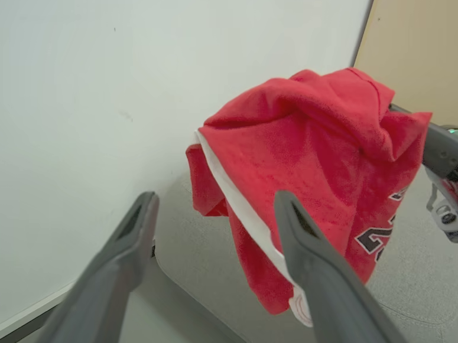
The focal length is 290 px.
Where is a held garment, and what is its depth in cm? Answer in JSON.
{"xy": [315, 146], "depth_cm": 18.1}
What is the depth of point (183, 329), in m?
0.687
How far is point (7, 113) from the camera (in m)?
0.435
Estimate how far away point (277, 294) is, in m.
0.180
